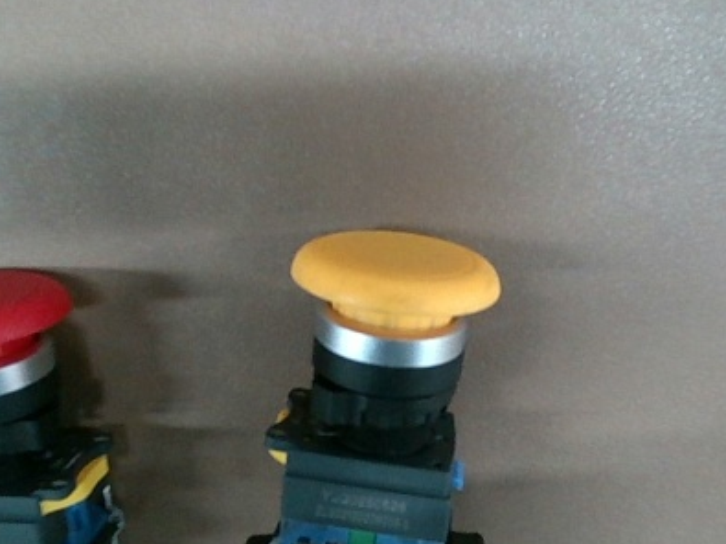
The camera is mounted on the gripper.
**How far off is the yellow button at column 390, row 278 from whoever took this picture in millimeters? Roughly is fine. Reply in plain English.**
Approximately 132 mm.

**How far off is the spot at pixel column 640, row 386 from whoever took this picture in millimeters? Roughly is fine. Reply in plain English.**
Approximately 156 mm.

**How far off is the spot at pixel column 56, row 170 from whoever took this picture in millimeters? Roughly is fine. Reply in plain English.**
Approximately 160 mm.

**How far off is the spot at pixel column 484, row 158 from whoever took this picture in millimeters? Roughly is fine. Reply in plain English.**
Approximately 149 mm.

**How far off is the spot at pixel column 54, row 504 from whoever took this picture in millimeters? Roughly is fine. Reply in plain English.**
Approximately 148 mm.

